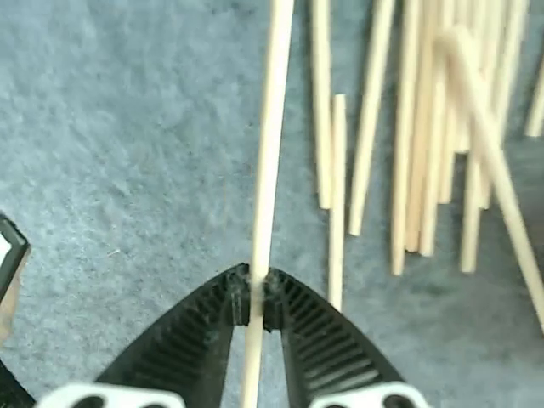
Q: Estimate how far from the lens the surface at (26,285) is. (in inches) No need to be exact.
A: 7 inches
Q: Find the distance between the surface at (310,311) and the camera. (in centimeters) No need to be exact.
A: 11 centimeters
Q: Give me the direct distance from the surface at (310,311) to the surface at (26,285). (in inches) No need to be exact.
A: 5 inches
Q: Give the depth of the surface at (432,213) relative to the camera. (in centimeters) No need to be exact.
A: 16 centimeters
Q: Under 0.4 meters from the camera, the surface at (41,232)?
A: yep
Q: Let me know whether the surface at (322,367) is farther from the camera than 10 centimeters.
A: nope
